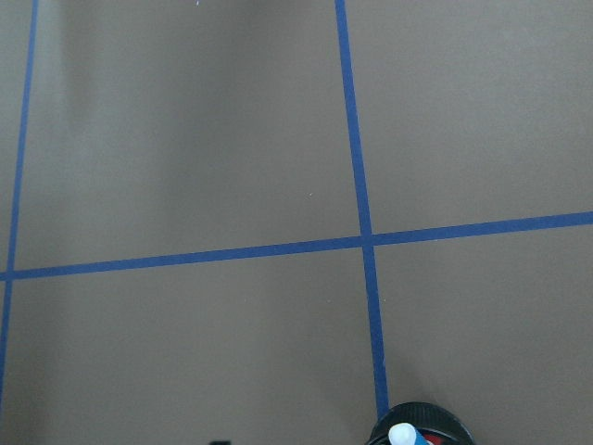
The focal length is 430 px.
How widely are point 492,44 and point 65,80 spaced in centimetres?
47.6

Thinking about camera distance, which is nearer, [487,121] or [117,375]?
[487,121]

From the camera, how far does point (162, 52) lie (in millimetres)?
485

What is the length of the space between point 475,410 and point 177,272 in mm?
289

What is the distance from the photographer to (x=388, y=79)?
404 millimetres

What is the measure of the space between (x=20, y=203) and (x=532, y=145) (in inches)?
21.17

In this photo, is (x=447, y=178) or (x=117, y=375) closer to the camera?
(x=447, y=178)

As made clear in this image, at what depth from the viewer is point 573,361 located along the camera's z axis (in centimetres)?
31.9

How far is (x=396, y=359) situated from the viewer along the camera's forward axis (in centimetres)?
35.2

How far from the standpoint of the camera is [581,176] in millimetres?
342

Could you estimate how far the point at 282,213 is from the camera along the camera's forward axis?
0.406m

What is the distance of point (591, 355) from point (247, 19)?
445 millimetres

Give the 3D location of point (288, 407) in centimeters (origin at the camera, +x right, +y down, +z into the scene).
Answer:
(-0.7, 16.0, 36.7)

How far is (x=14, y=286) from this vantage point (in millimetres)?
473

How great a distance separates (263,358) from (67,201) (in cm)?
28.6

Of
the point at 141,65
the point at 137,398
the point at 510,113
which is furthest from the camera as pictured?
the point at 141,65

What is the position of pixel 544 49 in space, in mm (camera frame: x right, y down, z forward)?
(216, -149, 371)

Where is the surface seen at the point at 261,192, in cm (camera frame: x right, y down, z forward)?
(-3.4, -2.8, 41.6)

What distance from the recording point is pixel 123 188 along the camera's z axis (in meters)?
0.461

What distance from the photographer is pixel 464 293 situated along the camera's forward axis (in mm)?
348

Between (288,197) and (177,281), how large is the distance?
137 mm

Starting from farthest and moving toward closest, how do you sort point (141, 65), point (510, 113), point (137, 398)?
point (141, 65)
point (137, 398)
point (510, 113)

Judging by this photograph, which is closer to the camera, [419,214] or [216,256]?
[419,214]
